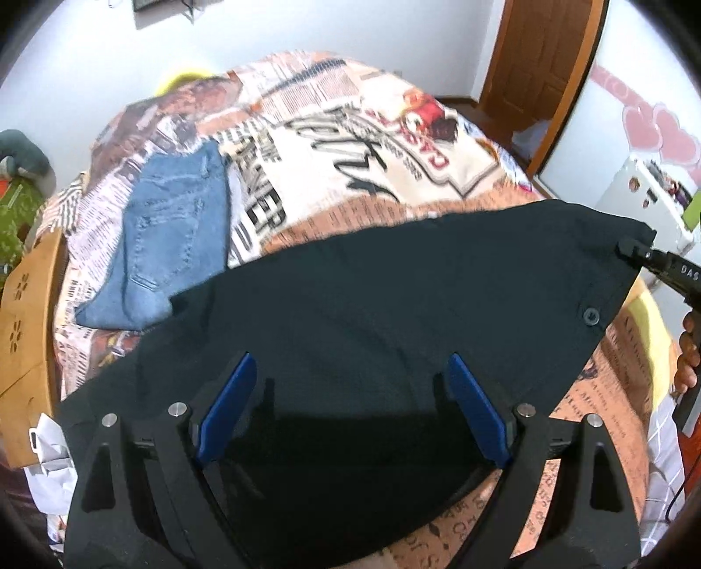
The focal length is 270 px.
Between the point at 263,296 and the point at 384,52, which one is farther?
the point at 384,52

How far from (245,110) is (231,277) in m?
0.419

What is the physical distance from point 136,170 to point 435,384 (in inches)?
22.46

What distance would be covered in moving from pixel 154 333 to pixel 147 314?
7.1 centimetres

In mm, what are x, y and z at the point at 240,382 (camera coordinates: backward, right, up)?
(-94, -43, -39)

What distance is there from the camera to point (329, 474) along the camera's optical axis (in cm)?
12.5

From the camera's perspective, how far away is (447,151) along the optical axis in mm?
348

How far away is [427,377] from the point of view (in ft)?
0.505

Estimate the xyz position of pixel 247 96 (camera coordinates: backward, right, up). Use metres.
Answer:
(-0.443, -0.224, 0.397)

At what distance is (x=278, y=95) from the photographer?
44.6 cm

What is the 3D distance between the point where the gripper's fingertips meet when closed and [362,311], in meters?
0.049

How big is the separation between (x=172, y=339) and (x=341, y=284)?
159 millimetres

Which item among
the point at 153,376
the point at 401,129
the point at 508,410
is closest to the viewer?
the point at 508,410

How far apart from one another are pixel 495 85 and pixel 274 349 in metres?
2.347

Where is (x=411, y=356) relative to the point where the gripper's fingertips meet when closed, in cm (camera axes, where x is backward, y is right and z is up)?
(-3.1, 3.7, -1.2)

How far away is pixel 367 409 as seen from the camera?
145mm

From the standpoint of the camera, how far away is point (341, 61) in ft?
1.484

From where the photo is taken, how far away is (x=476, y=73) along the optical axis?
1.547m

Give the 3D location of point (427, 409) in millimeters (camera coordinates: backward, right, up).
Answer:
(-143, 45, -76)

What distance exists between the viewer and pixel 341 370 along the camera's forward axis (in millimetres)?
158

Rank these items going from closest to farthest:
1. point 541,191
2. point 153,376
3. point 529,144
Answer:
point 153,376
point 541,191
point 529,144

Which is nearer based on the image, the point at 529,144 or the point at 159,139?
the point at 159,139

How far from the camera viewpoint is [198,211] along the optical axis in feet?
1.020

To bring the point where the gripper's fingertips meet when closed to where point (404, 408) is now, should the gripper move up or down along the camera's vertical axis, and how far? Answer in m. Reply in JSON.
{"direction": "down", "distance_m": 0.040}

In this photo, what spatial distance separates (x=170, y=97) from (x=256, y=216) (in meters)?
0.501

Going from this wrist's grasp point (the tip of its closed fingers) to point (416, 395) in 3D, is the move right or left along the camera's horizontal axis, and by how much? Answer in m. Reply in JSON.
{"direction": "right", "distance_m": 0.039}

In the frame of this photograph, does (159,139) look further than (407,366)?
Yes
